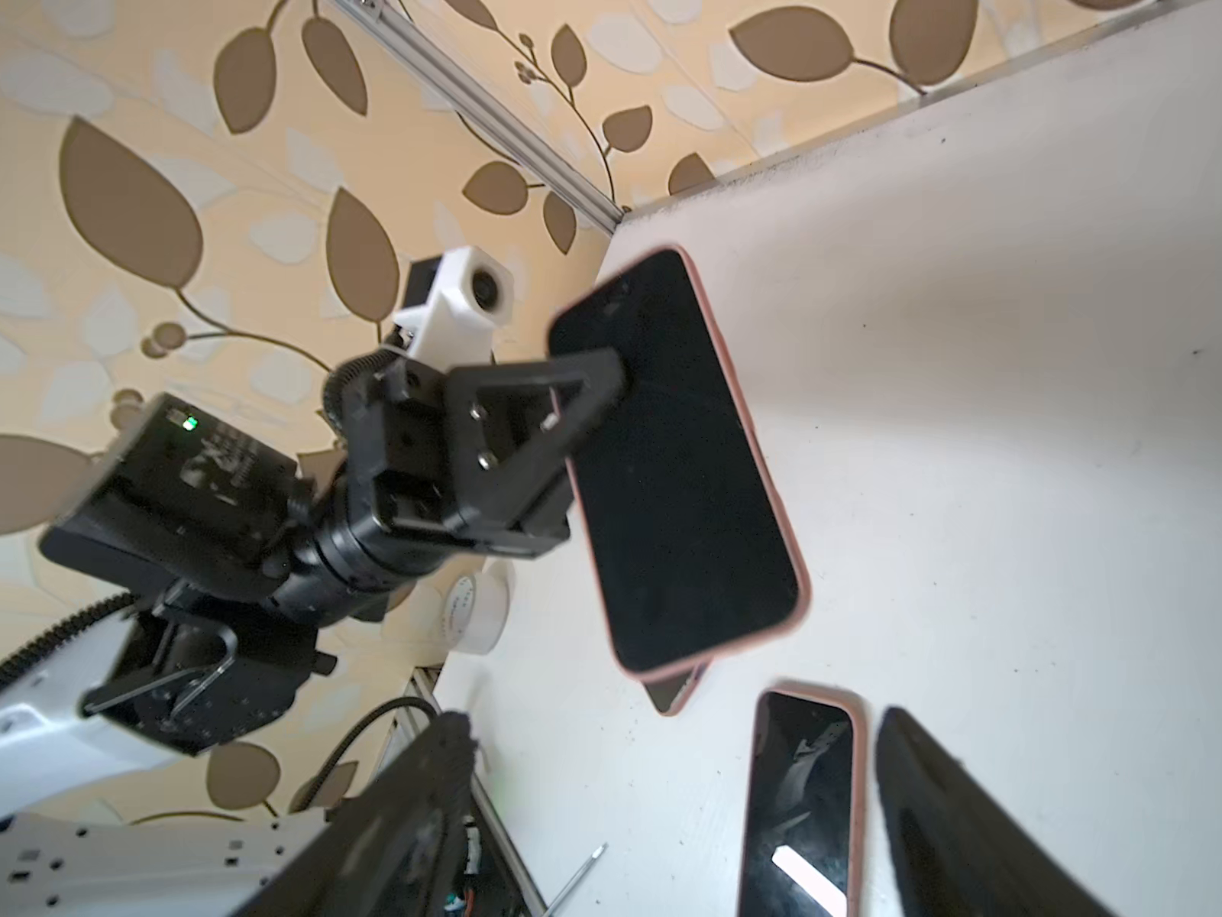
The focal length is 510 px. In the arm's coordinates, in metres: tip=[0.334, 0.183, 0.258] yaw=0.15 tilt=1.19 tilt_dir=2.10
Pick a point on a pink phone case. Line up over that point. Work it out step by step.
Pink phone case: pixel (787, 625)
Spot straight below the gripper: (1018, 773)
Gap right in the picture ~ -0.010 m
Gap up in the picture ~ 0.033 m
Picture right, in the arm's axes = (cos(yaw), sin(yaw)) = (cos(0.15), sin(0.15)) = (0.989, 0.149)
Picture up, in the arm's axes = (-sin(yaw), cos(yaw)) = (-0.149, 0.989)
Move = gap right * picture right + gap up * picture up = -0.010 * (0.989, 0.149) + 0.033 * (-0.149, 0.989) = (-0.015, 0.031) m
Goal = tip + move = (0.334, 0.183) + (-0.015, 0.031) = (0.319, 0.214) m
Length of the move = sqrt((-0.015)**2 + 0.031**2) = 0.034 m
Lined up before the move (within 0.02 m)? 0.034 >= 0.02, so no
